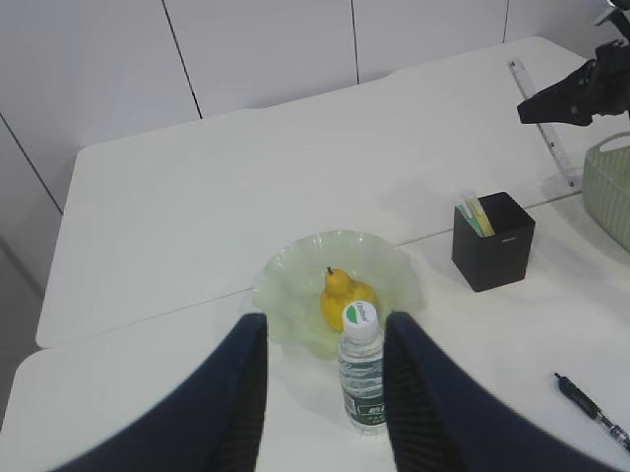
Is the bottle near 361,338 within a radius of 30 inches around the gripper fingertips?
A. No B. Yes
B
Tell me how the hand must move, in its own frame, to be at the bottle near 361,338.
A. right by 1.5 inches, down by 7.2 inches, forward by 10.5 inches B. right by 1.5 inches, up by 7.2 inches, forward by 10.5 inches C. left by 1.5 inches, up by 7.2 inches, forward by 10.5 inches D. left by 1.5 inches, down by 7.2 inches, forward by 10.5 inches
A
